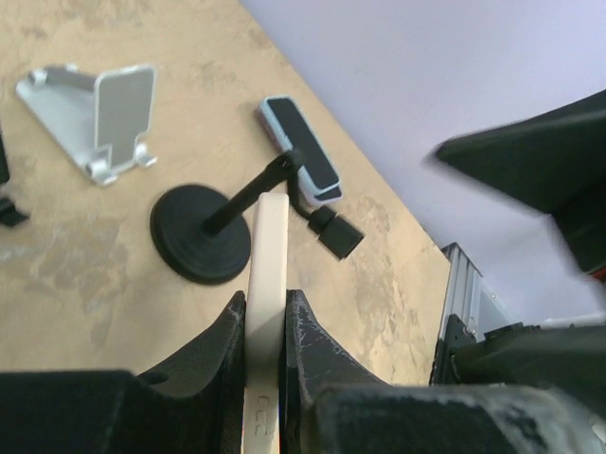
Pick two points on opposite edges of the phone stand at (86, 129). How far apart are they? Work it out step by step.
Physical size ~ 8.5 cm
Endpoints: (86, 75), (86, 174)
Apparent size = 174 - 75 = 99 px
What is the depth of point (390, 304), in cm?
60.6
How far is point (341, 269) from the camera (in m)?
0.56
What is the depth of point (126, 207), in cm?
38.0
